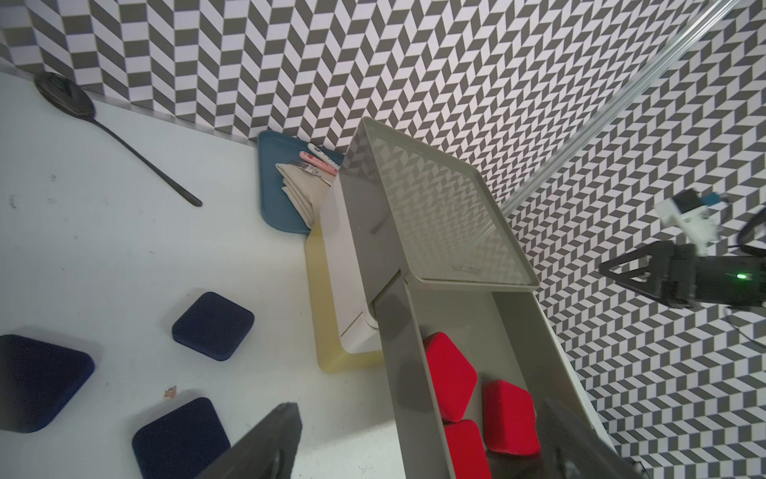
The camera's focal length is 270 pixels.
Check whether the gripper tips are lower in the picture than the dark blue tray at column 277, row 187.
yes
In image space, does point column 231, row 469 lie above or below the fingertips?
below
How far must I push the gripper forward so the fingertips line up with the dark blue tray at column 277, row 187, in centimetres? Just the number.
38
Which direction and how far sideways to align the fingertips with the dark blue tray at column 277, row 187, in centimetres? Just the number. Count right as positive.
-21
